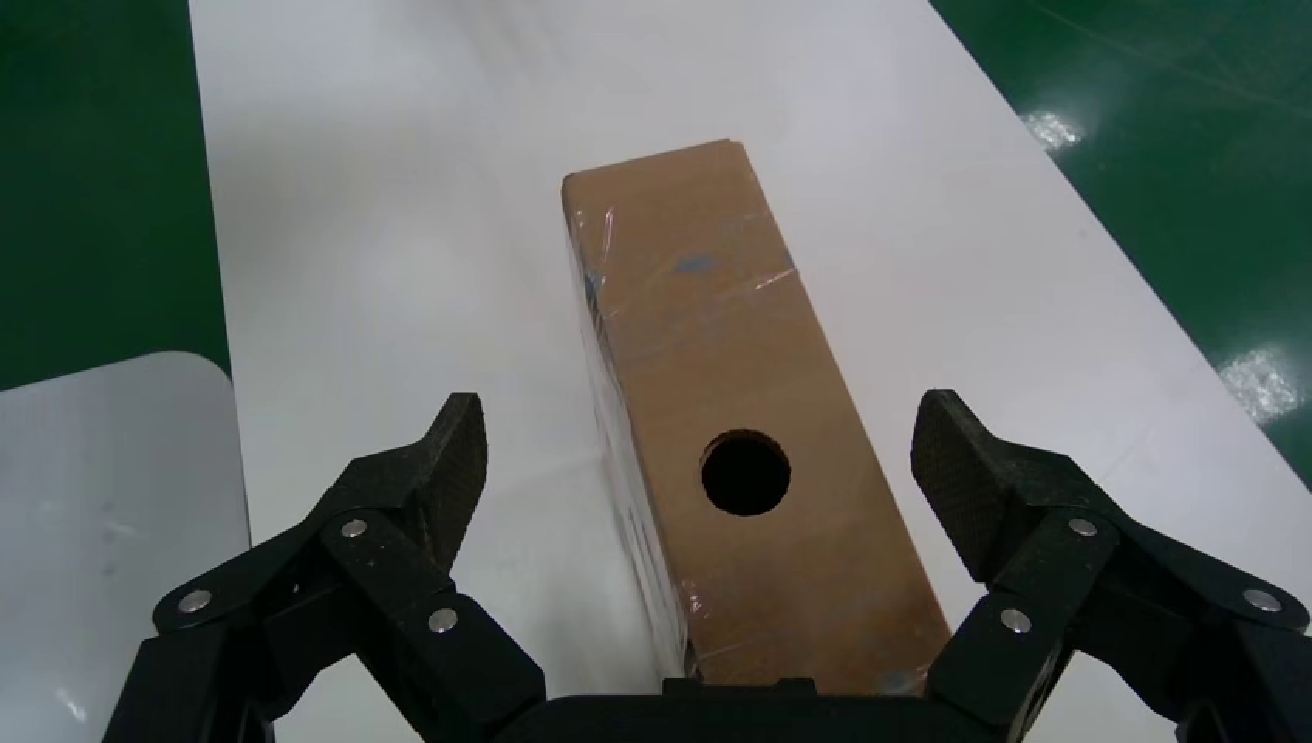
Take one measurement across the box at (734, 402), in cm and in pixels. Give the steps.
Real size ~ 13.2 cm
Edges: (663, 153), (813, 678)
Size in the image = sqrt((813 - 663)**2 + (678 - 153)**2) = 546 px
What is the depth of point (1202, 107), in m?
0.479
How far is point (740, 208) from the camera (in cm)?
17.5
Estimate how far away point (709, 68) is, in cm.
50.0
